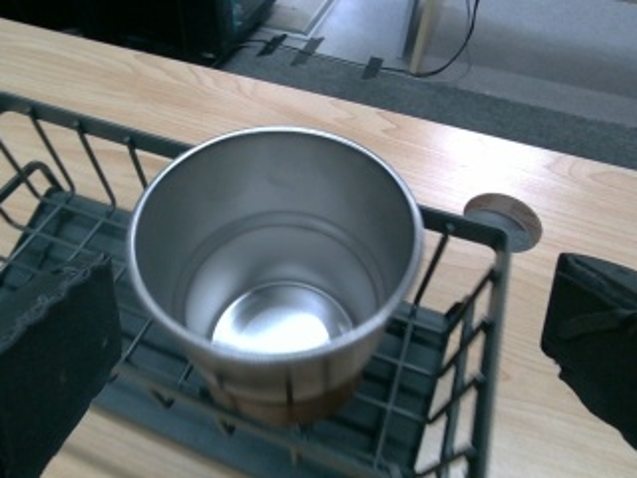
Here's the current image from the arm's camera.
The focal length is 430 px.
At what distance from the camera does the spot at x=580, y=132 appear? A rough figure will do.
~1401 millimetres
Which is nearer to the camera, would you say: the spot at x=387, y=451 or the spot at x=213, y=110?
the spot at x=387, y=451
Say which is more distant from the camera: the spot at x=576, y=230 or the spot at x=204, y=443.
the spot at x=576, y=230
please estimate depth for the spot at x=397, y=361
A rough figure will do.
~196 millimetres
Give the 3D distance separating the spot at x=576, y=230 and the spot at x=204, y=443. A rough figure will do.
~257 millimetres
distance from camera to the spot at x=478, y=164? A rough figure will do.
~323 millimetres
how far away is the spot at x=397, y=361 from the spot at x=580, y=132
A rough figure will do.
~1490 millimetres
